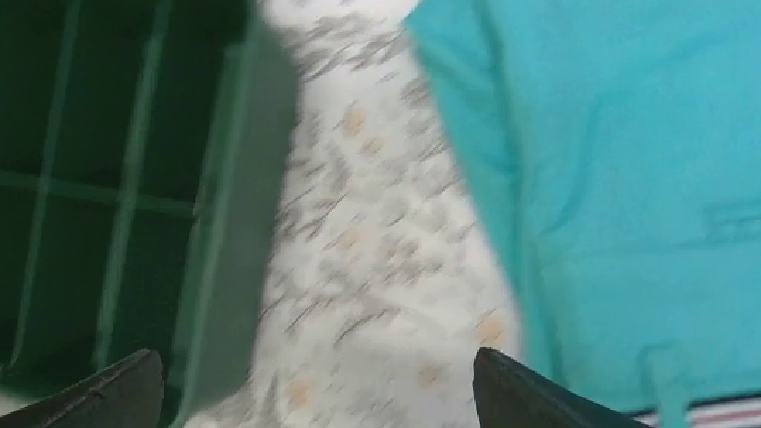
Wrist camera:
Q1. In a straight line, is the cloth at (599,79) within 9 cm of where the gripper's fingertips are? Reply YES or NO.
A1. NO

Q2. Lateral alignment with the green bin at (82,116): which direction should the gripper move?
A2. left

